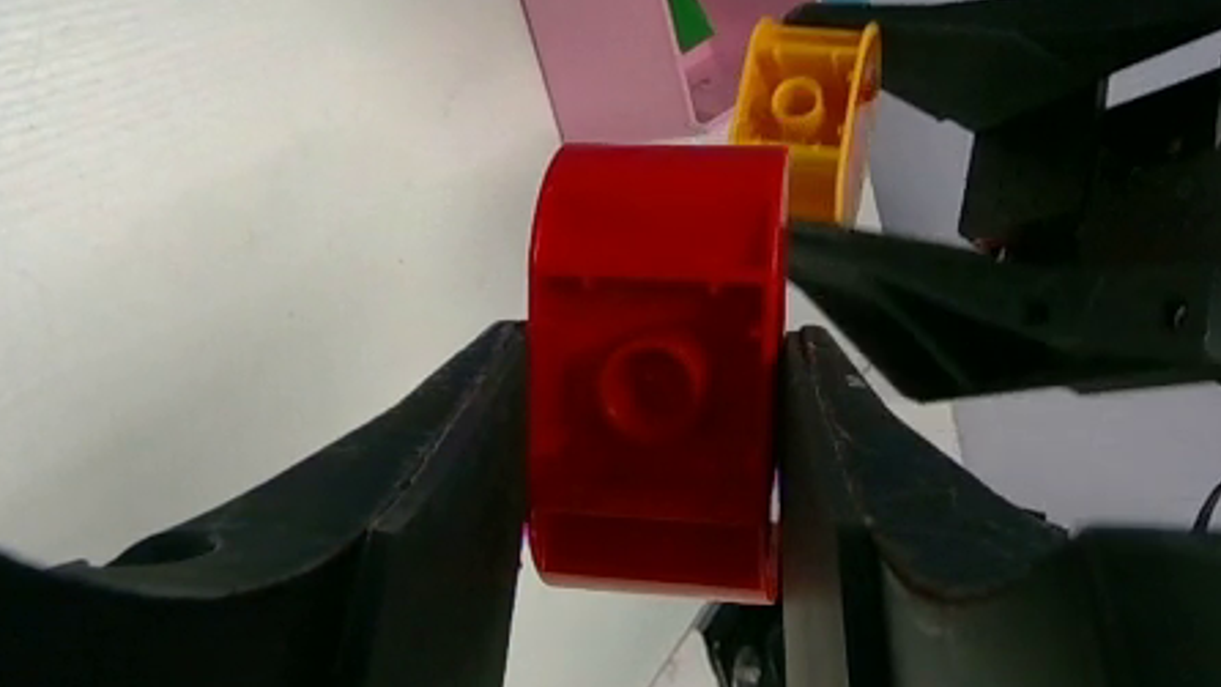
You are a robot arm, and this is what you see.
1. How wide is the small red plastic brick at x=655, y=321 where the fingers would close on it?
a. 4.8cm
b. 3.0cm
b. 3.0cm
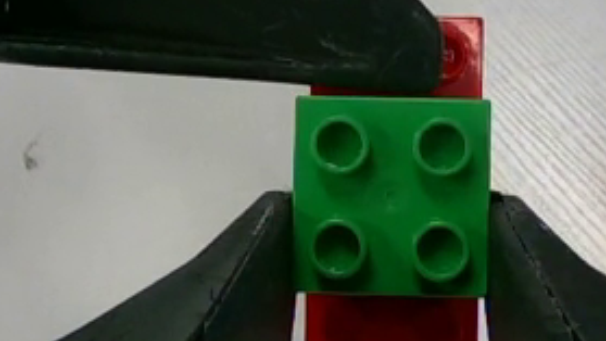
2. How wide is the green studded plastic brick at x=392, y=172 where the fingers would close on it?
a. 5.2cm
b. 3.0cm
b. 3.0cm
